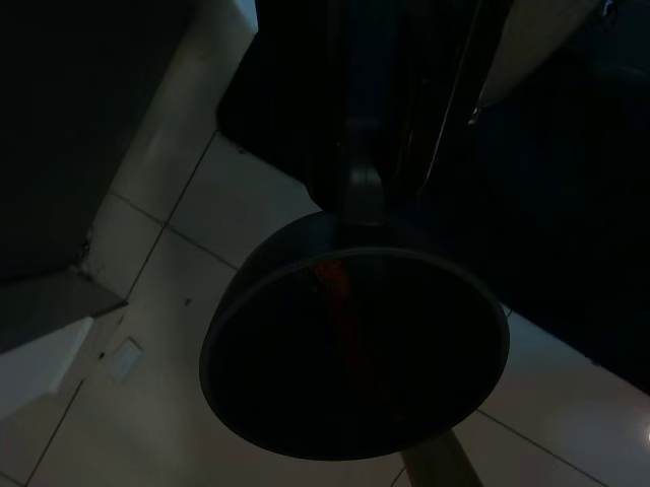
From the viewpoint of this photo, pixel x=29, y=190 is 45 centimeters away.
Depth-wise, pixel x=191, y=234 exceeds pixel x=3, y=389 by 18 centimeters.
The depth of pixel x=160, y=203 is 63 centimeters.
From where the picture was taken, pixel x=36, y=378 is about 52 centimeters away.
